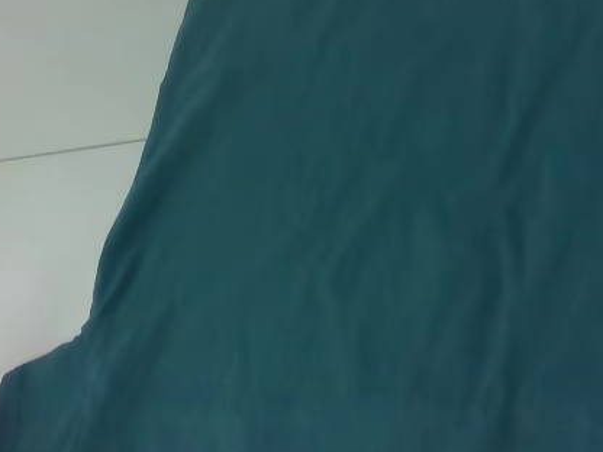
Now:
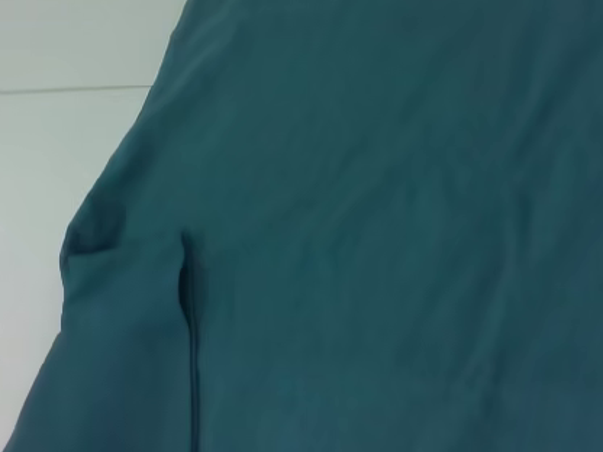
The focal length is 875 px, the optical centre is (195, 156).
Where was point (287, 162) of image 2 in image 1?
[282, 204]
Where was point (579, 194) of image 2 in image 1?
[564, 209]
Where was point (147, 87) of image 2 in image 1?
[140, 142]
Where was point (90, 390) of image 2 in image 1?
[114, 451]
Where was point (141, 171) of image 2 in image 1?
[143, 227]
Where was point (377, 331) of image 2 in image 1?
[385, 364]
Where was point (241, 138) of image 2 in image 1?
[235, 184]
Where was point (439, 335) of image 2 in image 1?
[446, 363]
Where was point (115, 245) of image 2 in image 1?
[125, 303]
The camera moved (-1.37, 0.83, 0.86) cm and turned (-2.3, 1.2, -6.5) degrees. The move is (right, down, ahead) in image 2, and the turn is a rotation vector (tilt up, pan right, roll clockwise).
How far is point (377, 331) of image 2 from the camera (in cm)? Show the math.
Same point in image 1: (385, 364)
Lens distortion: small
Corrected for the turn = (385, 364) rotated by (2.3, -1.2, 6.5) degrees = (342, 345)
Shift in x = 342 - 377 = -35 px
Pixels from centre = 342 - 195 = 147 px
Depth = (focal length * move right - pixels from centre * move ahead) / shift = (875 * (-1.37) - 147 * 0.86) / (-35) = (-1198.75 - 126.42) / (-35) = -1325.17 / (-35) = 37.9 cm
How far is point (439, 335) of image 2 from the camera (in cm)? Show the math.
Same point in image 1: (446, 363)
Lens distortion: small
Corrected for the turn = (446, 363) rotated by (2.3, -1.2, 6.5) degrees = (401, 351)
Shift in x = 401 - 439 = -38 px
Pixels from centre = 401 - 195 = 206 px
Depth = (focal length * move right - pixels from centre * move ahead) / shift = (875 * (-1.37) - 206 * 0.86) / (-38) = (-1198.75 - 177.16) / (-38) = -1375.91 / (-38) = 36.2 cm
